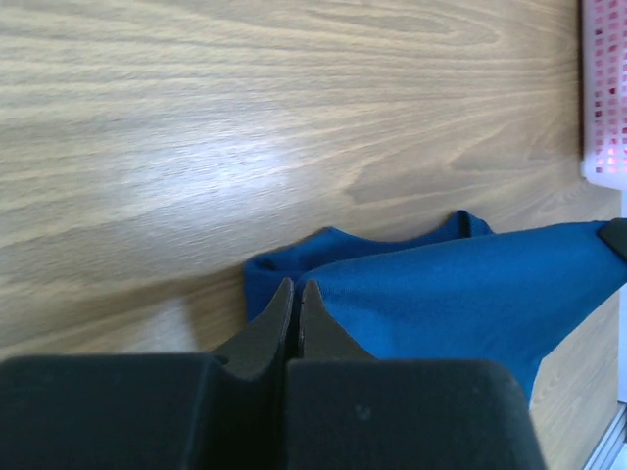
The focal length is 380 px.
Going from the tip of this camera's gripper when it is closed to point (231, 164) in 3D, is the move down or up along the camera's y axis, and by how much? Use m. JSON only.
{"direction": "up", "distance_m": 0.054}

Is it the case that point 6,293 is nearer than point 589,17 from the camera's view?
Yes

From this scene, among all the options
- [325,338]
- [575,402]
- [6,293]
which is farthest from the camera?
[575,402]

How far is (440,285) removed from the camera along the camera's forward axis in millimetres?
183

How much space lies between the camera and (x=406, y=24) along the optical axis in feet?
0.806

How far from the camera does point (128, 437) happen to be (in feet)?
0.095

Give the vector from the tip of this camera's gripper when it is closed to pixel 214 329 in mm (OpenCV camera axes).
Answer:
(-42, 24, 31)

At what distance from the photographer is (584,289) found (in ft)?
0.662

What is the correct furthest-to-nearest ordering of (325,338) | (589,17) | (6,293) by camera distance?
1. (589,17)
2. (6,293)
3. (325,338)

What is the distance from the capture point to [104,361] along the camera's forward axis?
1.30 inches

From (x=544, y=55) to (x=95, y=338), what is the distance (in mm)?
442

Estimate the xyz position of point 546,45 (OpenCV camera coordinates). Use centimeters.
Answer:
(22.7, -19.2, 37.4)

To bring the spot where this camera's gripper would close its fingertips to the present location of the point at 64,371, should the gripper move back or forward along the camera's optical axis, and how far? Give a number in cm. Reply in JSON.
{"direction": "back", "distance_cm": 11.7}

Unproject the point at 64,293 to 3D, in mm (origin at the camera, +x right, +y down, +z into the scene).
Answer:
(-94, 20, 142)

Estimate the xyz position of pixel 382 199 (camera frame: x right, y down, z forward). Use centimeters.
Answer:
(4.2, -2.6, 24.5)

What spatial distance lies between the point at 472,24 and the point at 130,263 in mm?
296

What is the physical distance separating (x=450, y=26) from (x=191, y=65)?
203 mm

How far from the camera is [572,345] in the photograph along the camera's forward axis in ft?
1.592

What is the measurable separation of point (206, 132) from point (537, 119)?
13.45 inches

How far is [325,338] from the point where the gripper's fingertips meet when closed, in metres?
0.062

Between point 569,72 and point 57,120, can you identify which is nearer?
point 57,120

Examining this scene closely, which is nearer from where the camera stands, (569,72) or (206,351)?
(206,351)

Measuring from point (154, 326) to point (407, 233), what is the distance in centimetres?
17.0

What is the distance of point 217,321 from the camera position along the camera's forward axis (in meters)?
0.181

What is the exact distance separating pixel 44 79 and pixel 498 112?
1.053ft

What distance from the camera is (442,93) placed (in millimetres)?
275

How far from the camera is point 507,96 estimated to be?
334 mm
